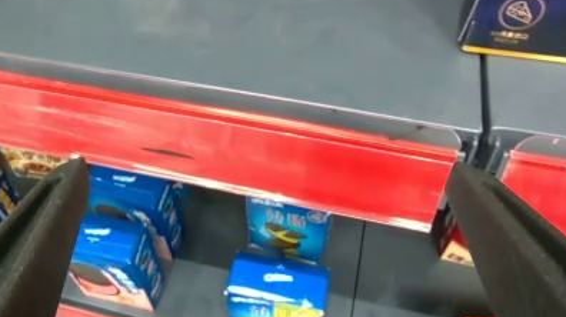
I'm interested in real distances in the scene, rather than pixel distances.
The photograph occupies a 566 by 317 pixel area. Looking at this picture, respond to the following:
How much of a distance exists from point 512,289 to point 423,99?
0.135 metres

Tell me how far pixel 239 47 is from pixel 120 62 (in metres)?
0.060

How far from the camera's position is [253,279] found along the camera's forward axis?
0.480 m

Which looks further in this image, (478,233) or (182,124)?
(182,124)

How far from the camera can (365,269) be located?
0.631 metres

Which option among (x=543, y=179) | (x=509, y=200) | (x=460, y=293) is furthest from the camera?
(x=460, y=293)

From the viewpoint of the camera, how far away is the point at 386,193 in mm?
224

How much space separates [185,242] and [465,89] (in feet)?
1.634

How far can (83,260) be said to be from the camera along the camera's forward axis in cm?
50.3

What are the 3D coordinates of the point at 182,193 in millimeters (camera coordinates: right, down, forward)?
(-147, 51, 664)

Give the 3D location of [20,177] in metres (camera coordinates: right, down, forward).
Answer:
(-0.402, 0.029, 0.677)

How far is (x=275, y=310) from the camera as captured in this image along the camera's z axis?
0.492m

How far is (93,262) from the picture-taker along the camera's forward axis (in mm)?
503

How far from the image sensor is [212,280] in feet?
2.009

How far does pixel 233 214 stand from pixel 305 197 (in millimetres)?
449

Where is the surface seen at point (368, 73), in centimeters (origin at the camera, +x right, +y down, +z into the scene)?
(4.0, -4.0, 23.0)

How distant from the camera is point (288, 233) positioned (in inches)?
22.93

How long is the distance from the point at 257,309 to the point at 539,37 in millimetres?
376

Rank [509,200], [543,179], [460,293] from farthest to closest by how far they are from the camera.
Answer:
1. [460,293]
2. [543,179]
3. [509,200]

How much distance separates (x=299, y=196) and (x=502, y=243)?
13.9 centimetres

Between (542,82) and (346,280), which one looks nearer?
(542,82)

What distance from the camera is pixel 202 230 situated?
2.150ft

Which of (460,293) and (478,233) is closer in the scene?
(478,233)
